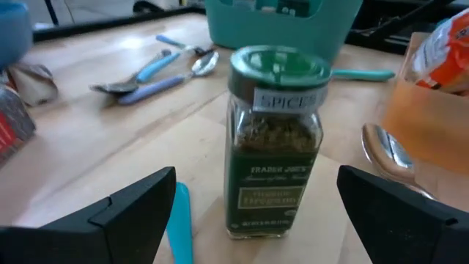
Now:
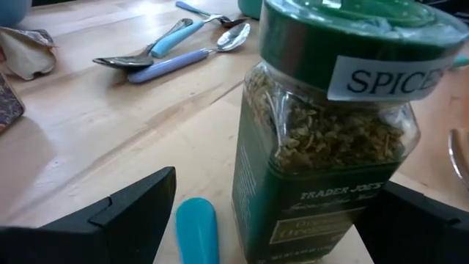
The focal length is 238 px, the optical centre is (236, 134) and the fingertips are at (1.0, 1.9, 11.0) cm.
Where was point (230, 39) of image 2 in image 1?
[202, 66]
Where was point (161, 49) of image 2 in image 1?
[144, 76]
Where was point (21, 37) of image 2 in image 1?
[29, 72]
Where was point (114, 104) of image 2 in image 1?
[108, 121]
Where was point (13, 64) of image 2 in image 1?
[23, 94]
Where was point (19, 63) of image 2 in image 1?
[28, 93]
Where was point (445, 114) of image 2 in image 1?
[370, 115]
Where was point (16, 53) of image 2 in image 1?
[26, 85]
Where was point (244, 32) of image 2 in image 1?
[213, 60]
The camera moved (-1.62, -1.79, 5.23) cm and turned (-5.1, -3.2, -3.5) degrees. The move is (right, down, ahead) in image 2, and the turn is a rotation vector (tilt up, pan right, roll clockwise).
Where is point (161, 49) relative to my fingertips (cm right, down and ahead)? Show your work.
Match in image 1: (144, 76)
Lens distortion: small
With the camera's turn undone = (144, 76) rotated by (5.1, 3.2, 3.5) degrees = (161, 49)
Disparity in x = 161 - 161 = 0 px, too small to triangulate
Estimated depth ≈ 25.9 cm
Right of the camera = (x - centre x) × depth / focal length = (161 - 236) × 25.9 / 238 = -8.2 cm
Down from the camera = (y - centre y) × depth / focal length = (49 - 134) × 25.9 / 238 = -9.2 cm
From the fingertips = (right, down, depth) - fingertips = (-8.2, -9.2, 25.9) - (1.0, 1.9, 11.0) = (-9.2, -11.1, 14.9) cm
If I closed now, would that point be between the fingertips? no
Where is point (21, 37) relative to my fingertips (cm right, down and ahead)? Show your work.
Match in image 1: (29, 72)
Lens distortion: small
With the camera's turn undone = (29, 72) rotated by (5.1, 3.2, 3.5) degrees = (50, 40)
Disparity in x = 50 - 21 = 29 px
Pixels from centre = 50 - 236 = -186 px
Depth = (focal length × move right - pixels from centre × move ahead) / disparity = (238 × (-1.62) - (-186) × 5.23) / 29 = (-385.56 - (-972.78)) / 29 = 587.22 / 29 = 20.2 cm
Right of the camera ≈ -18.5 cm
Down from the camera ≈ -8.3 cm
From the fingertips = (right, down, depth) - fingertips = (-18.5, -8.3, 20.2) - (1.0, 1.9, 11.0) = (-19.5, -10.2, 9.2) cm
If I closed now, would that point be between the fingertips? no
